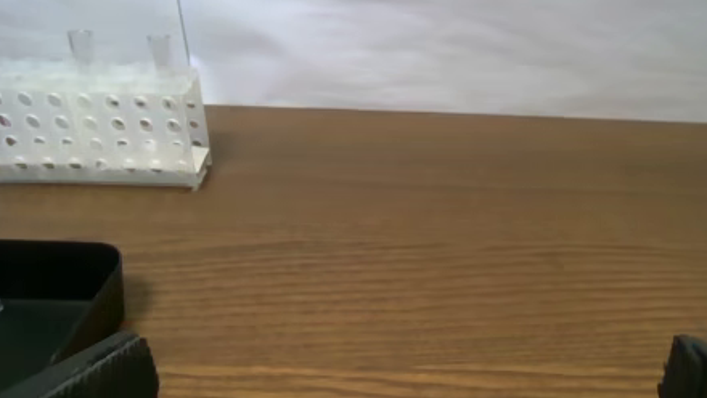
To grab the black tray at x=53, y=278, do I steer left or right?
Left.
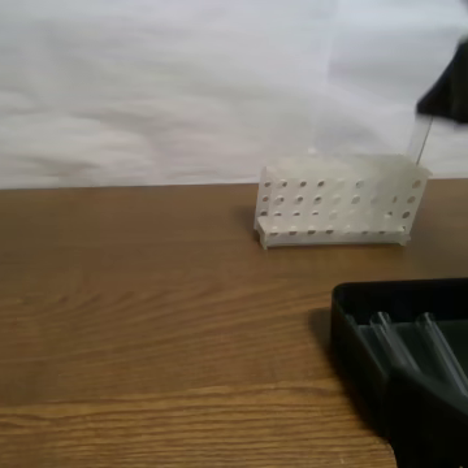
To grab the test tube at x=430, y=332, do I steer left or right?
Right.
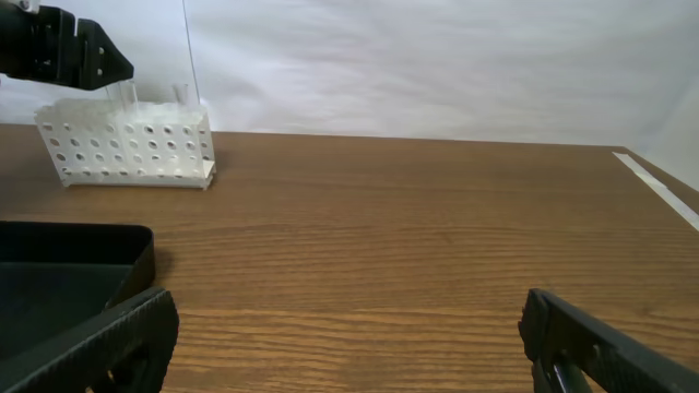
To grab the black tray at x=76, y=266, do I steer left or right?
Left.
